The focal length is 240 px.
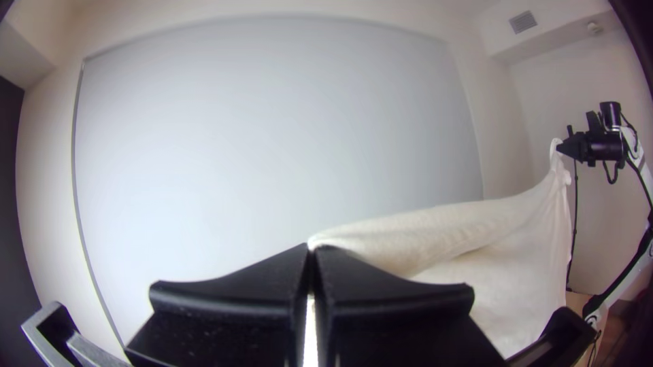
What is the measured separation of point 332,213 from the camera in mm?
795

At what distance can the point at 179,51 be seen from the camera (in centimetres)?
69.1

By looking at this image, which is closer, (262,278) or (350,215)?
(262,278)

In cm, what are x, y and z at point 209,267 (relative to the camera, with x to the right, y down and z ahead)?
(-32.8, 26.0, 69.0)

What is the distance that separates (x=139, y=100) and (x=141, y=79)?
90mm

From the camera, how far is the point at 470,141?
1010mm

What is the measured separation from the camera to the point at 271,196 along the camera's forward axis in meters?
0.750

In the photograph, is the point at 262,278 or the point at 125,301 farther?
the point at 125,301

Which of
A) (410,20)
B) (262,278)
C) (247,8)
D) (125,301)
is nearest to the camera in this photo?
(262,278)

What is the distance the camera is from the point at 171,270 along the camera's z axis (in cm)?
65.6

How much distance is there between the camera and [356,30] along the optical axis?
0.866 meters

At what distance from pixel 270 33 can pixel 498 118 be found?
56.44 inches

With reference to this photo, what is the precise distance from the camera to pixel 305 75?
31.57 inches

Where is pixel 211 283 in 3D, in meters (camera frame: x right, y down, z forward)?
(-0.023, 0.022, 0.048)

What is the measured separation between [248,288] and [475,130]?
138.8 cm

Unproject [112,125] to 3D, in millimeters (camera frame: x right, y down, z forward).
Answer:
(-741, -236, 624)

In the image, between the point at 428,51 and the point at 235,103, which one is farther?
the point at 428,51

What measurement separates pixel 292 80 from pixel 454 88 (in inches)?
34.59

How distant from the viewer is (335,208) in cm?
79.8

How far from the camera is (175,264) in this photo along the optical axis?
662 millimetres

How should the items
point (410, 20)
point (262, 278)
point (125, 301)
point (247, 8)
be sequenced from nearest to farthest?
point (262, 278)
point (125, 301)
point (247, 8)
point (410, 20)

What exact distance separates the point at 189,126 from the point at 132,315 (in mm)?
753

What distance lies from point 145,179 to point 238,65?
522 mm
